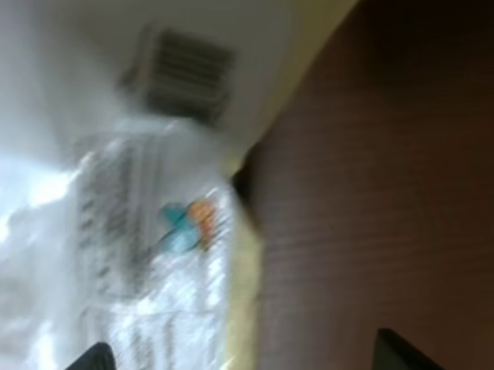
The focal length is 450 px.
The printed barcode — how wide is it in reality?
0.9in

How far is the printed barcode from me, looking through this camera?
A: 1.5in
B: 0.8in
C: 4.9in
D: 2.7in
C

